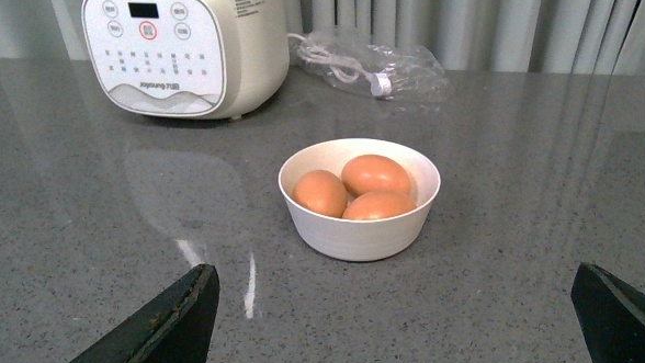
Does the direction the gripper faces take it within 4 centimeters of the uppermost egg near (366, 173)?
No.

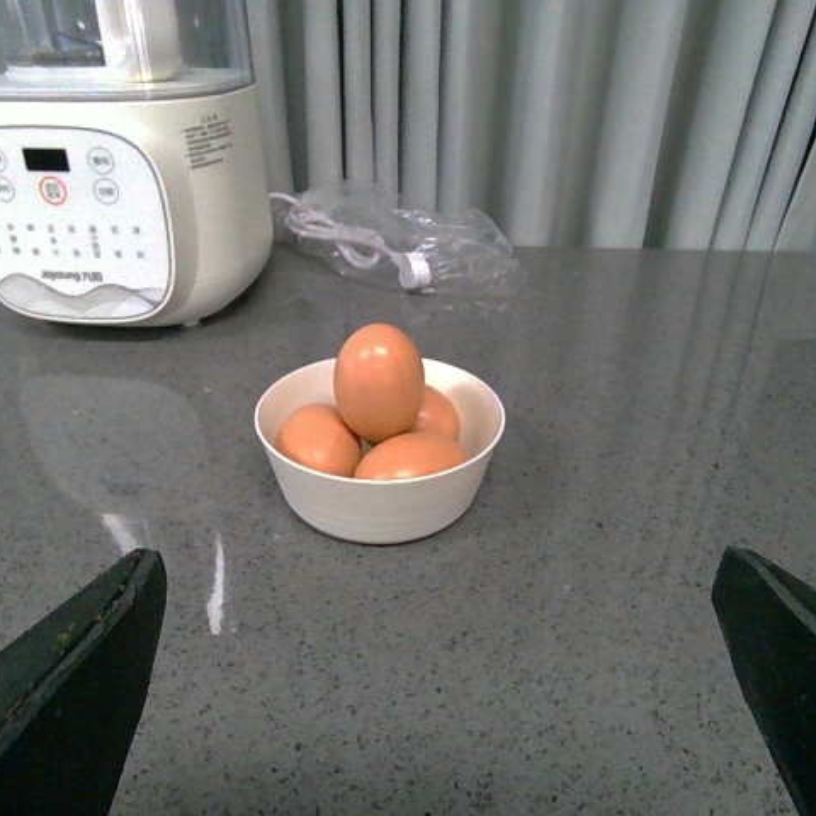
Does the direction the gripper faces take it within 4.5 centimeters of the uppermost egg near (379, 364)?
No.

